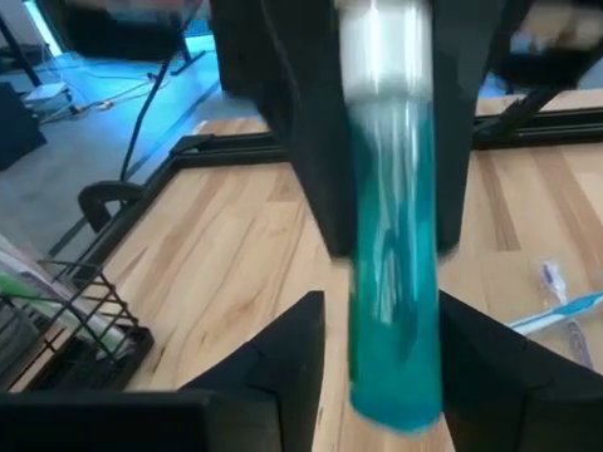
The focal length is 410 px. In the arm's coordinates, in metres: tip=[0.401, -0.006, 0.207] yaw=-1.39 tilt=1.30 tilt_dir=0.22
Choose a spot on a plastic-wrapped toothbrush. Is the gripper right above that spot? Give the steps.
Plastic-wrapped toothbrush: at (552, 271)
Spot straight below the gripper: (378, 300)
Error right in the picture ~ 0.159 m
Error up in the picture ~ 0.209 m
Picture right, in the arm's axes = (cos(yaw), sin(yaw)) = (cos(-1.39), sin(-1.39)) = (0.180, -0.984)
Picture up, in the arm's axes = (-sin(yaw), cos(yaw)) = (0.984, 0.180)
Move = error right * picture right + error up * picture up = 0.159 * (0.180, -0.984) + 0.209 * (0.984, 0.180) = (0.234, -0.119) m
Goal = tip + move = (0.401, -0.006) + (0.234, -0.119) = (0.635, -0.125) m
Length of the move = sqrt(0.234**2 + (-0.119)**2) = 0.263 m
Lined up (within 0.02 m)? 0.263 >= 0.02, so no
